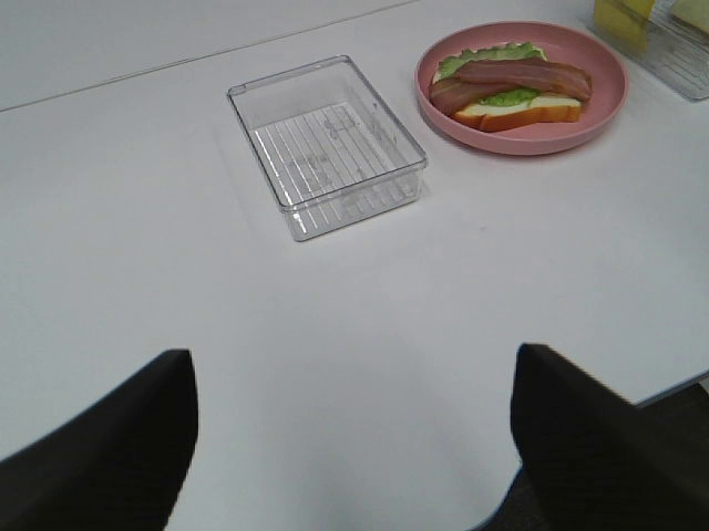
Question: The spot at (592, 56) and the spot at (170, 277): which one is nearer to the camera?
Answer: the spot at (170, 277)

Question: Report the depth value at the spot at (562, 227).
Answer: 46.7 centimeters

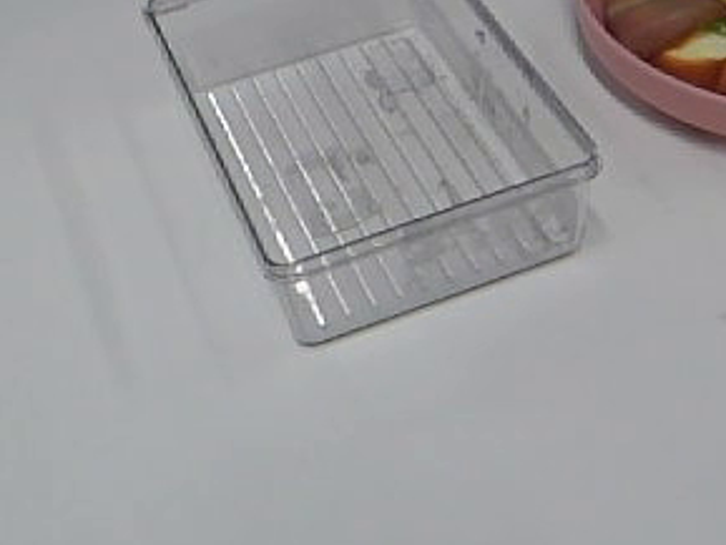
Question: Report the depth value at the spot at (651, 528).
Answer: 40.4 centimeters

